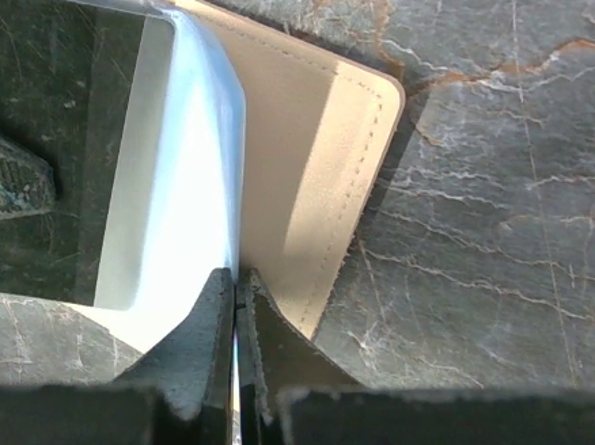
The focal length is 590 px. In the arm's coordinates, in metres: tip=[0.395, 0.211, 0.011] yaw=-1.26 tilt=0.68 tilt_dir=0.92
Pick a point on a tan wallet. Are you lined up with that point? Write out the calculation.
Tan wallet: pixel (323, 103)
Spot straight below the gripper: (248, 268)
Offset right in the picture ≈ 0.020 m
Offset up in the picture ≈ 0.045 m
Picture right, in the arm's axes = (cos(yaw), sin(yaw)) = (cos(-1.26), sin(-1.26)) = (0.306, -0.952)
Picture up, in the arm's axes = (-sin(yaw), cos(yaw)) = (0.952, 0.306)
Move = offset right * picture right + offset up * picture up = 0.020 * (0.306, -0.952) + 0.045 * (0.952, 0.306) = (0.049, -0.005) m
Goal = tip + move = (0.395, 0.211) + (0.049, -0.005) = (0.444, 0.206) m
Distance to move = sqrt(0.049^2 + (-0.005)^2) = 0.049 m
Lined up (within 0.02 m)? 0.049 >= 0.02, so no
